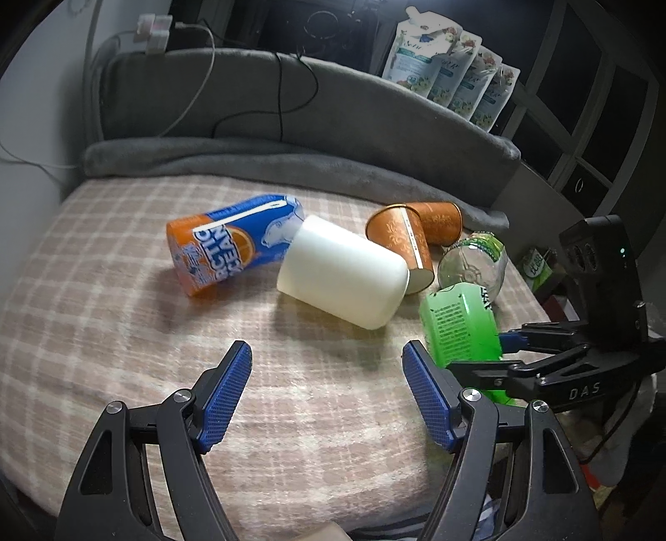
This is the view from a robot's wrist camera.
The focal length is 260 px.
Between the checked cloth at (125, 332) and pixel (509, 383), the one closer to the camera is pixel (509, 383).
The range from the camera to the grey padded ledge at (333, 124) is 0.354 m.
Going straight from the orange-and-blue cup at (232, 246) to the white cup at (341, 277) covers 0.089 m.
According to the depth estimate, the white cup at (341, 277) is 0.191 m from the camera.
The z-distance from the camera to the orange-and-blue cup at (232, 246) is 0.192 m.
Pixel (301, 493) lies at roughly 0.124 m from the camera.
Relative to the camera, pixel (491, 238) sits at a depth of 0.289 m.
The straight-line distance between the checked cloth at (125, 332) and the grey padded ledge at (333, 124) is 0.388 m.
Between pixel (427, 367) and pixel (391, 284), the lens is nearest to pixel (427, 367).
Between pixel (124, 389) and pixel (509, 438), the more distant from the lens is pixel (124, 389).
